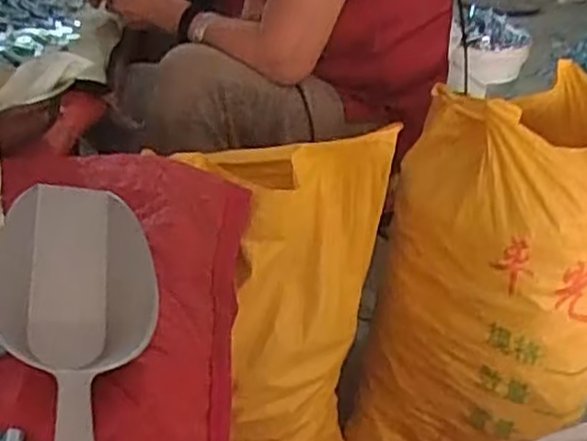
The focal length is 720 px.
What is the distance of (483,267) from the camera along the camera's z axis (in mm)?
848

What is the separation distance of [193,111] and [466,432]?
533 millimetres

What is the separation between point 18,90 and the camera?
25.66 inches

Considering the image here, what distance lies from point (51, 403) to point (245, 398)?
41.3 cm

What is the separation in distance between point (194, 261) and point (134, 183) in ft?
0.37

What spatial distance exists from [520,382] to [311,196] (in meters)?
0.35

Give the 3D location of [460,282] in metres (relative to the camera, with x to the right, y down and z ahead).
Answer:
(0.195, 0.072, 0.867)

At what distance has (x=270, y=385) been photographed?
822mm

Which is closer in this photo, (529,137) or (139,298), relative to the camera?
(139,298)

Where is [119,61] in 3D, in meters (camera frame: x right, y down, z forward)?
(-0.280, -0.255, 1.142)

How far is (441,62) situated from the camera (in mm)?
1209

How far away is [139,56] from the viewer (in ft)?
3.67

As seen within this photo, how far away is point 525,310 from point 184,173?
0.43 metres

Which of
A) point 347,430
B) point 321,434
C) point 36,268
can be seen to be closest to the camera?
point 36,268

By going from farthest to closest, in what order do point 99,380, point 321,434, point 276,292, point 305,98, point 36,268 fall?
point 305,98
point 321,434
point 276,292
point 36,268
point 99,380

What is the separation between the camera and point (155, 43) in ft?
3.50

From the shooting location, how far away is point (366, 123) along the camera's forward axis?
1.10 meters

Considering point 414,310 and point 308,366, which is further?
point 414,310

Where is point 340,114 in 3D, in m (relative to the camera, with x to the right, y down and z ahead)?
(0.070, -0.157, 1.076)

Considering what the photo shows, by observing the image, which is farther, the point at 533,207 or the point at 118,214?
the point at 533,207

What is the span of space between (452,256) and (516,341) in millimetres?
125

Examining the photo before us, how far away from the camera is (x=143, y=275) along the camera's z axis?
1.710 feet

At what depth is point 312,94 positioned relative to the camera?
1.03 meters
